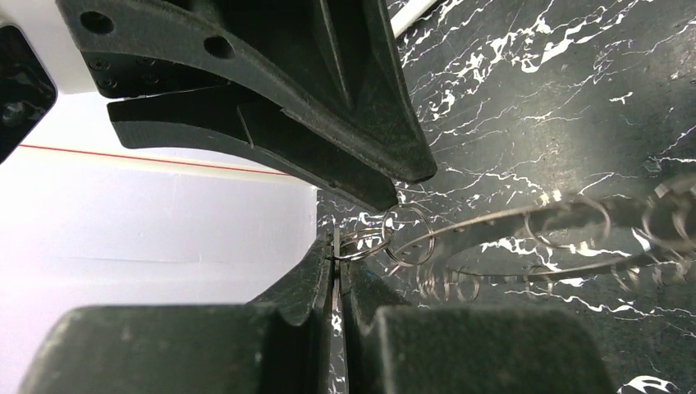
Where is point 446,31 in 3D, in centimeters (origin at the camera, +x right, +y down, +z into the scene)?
(14.0, -22.6, 47.2)

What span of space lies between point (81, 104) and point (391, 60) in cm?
67.4

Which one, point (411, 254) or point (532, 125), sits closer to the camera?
point (532, 125)

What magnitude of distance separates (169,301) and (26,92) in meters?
0.596

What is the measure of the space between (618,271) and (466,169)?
18.7cm

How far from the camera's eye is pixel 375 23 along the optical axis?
5.15 inches

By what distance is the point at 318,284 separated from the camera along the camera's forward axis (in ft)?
0.298

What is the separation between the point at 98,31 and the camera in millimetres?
99

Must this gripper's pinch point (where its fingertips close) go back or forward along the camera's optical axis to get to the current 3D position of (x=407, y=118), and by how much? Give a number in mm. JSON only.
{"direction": "back", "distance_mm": 24}

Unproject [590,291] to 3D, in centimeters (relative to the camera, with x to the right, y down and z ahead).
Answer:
(21.4, 7.9, 30.2)

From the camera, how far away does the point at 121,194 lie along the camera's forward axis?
63.4 cm

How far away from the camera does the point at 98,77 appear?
0.129 m

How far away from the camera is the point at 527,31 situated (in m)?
0.370

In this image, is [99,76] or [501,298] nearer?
[99,76]

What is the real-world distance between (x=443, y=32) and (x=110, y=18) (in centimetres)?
46.5

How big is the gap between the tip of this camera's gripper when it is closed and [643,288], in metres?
0.270

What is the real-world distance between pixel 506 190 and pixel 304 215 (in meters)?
0.490

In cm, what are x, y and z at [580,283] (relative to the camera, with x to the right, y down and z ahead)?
(21.1, 7.3, 30.9)

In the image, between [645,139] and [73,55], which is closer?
[73,55]

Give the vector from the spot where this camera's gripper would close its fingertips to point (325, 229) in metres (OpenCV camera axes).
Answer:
(-0.031, 0.042, 0.579)

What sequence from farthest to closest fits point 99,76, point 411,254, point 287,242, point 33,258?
1. point 287,242
2. point 33,258
3. point 411,254
4. point 99,76

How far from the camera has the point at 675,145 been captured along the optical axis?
26.1 centimetres

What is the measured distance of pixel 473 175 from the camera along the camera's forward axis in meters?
0.419

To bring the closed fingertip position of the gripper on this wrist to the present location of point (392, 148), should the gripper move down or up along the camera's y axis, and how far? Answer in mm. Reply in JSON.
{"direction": "up", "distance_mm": 35}

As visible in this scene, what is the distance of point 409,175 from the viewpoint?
0.396ft

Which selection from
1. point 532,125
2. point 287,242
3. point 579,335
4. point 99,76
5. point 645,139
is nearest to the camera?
point 579,335

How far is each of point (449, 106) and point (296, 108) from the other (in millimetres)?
386
